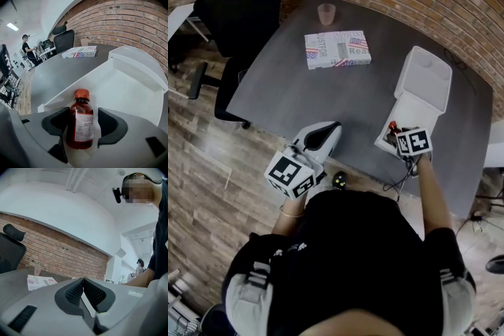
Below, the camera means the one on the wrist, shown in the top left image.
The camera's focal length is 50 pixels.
pixel (65, 47)–the white box at (128, 87) distance	96 centimeters.
viewer distance to pixel (112, 119)	5 centimeters.
the white box at (128, 87) range from camera	12 centimeters.
pixel (86, 51) vs pixel (77, 66) nearer camera	Pixel (77, 66).
depth at pixel (44, 102)	15 centimeters.
